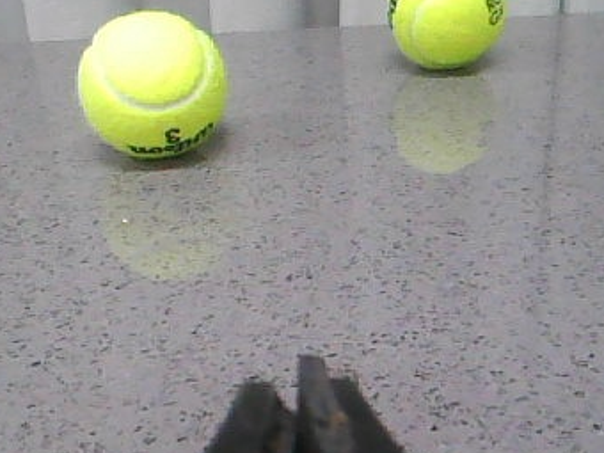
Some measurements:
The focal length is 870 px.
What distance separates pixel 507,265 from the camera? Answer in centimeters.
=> 31 cm, roughly.
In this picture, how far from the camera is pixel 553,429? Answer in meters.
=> Approximately 0.23 m.
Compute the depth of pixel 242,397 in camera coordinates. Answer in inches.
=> Pixel 242,397 sits about 4 in away.
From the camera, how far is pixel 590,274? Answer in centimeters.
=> 30 cm.
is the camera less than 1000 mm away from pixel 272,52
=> yes
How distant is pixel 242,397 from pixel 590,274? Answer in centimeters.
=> Roughly 22 cm in a straight line.
